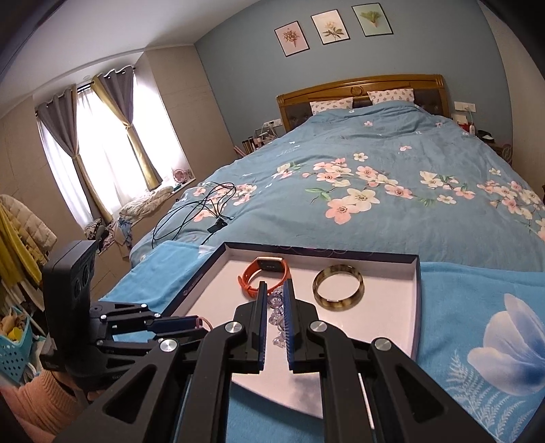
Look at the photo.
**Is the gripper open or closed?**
The gripper looks nearly closed, with only a narrow gap between its two black fingers.

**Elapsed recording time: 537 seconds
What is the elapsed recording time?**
537 seconds

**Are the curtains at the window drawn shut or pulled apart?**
The curtains are pulled apart and tied back to the sides.

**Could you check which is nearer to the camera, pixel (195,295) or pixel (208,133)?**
Pixel (195,295) is the nearer one.

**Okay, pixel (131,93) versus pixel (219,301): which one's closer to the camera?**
Pixel (219,301), I think.

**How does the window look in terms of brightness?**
The window is very bright and looks washed out by the daylight.

